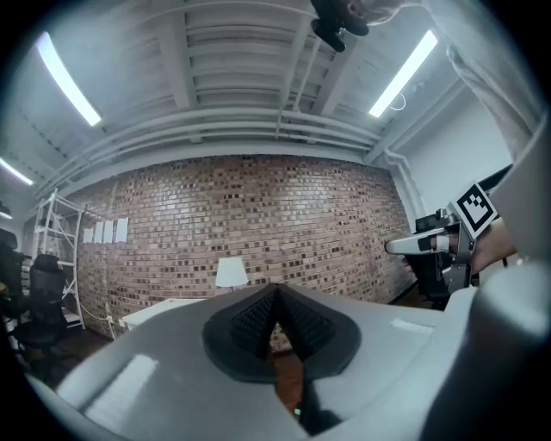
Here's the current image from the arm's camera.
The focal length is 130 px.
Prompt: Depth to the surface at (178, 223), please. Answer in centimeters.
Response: About 117.4 cm

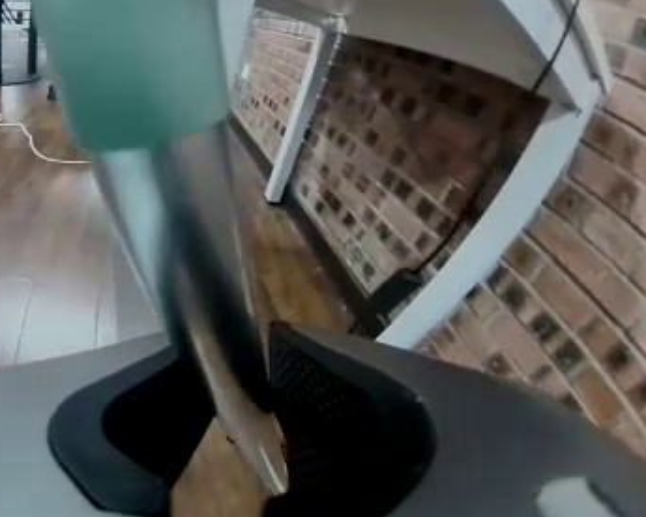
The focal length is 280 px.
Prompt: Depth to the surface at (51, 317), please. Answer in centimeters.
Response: About 44.2 cm

